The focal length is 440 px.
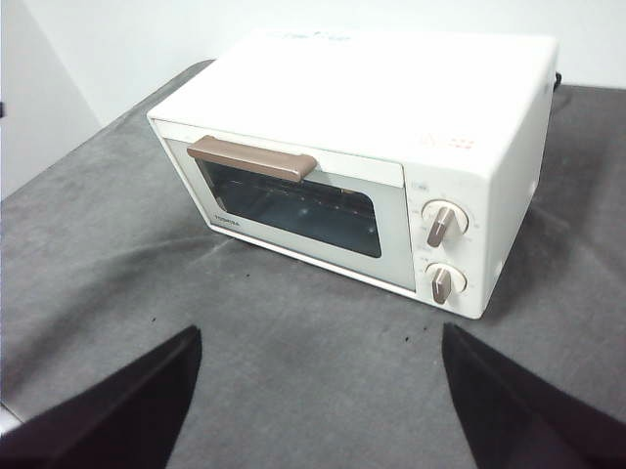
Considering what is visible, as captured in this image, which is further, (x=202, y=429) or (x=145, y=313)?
(x=145, y=313)

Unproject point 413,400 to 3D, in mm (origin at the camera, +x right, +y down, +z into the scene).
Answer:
(84, 153, 404)

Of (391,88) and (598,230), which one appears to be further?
(598,230)

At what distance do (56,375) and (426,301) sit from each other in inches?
16.68

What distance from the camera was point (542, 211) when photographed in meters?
0.526

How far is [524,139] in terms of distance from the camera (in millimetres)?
360

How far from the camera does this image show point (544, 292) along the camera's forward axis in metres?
0.451

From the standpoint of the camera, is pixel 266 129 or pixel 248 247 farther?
pixel 248 247

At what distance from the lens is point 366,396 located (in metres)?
0.416

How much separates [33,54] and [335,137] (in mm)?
1291

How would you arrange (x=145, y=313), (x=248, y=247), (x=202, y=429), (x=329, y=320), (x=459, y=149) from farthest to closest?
(x=248, y=247), (x=145, y=313), (x=329, y=320), (x=202, y=429), (x=459, y=149)

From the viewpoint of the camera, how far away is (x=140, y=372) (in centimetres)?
9.3

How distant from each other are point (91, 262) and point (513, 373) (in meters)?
0.654

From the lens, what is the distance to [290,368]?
0.451m

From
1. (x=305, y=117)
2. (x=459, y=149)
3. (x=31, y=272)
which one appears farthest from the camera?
(x=31, y=272)

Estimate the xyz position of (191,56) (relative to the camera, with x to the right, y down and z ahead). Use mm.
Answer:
(-305, -417, 1042)

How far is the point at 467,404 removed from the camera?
10.4 centimetres

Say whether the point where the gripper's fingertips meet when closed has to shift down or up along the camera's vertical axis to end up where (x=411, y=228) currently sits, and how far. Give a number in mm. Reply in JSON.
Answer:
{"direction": "up", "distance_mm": 34}

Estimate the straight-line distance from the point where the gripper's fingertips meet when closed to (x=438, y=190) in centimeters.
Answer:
23.1

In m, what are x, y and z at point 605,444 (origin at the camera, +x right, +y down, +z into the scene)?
(0.044, 0.032, 0.067)

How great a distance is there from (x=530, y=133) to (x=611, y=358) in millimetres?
213

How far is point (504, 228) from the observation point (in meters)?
0.392

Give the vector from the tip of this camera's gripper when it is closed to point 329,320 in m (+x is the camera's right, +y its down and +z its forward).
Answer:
(0.008, 0.067, 0.358)

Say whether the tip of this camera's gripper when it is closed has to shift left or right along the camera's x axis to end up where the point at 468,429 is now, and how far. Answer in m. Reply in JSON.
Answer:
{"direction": "right", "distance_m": 0.034}

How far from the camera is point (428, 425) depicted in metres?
0.386

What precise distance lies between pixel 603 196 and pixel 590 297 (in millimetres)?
152

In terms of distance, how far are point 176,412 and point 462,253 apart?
298 millimetres
